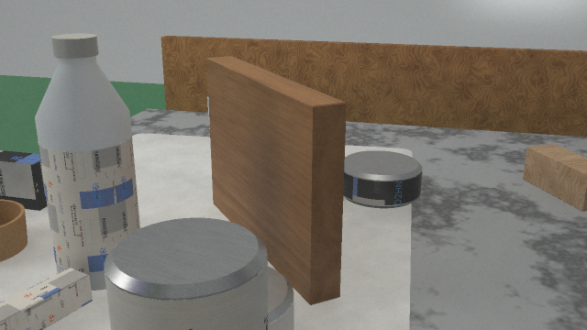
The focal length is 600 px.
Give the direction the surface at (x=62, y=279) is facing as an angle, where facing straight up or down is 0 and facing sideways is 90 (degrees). approximately 0°
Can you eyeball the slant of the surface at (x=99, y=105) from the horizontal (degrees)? approximately 61°
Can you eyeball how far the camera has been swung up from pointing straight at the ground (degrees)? approximately 71°
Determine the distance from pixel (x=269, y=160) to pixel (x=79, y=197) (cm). approximately 13.9 cm
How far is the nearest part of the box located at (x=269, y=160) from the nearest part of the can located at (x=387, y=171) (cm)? approximately 9.8 cm
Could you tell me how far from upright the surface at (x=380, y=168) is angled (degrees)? approximately 90°
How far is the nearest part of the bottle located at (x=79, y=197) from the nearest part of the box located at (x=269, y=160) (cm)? approximately 9.1 cm
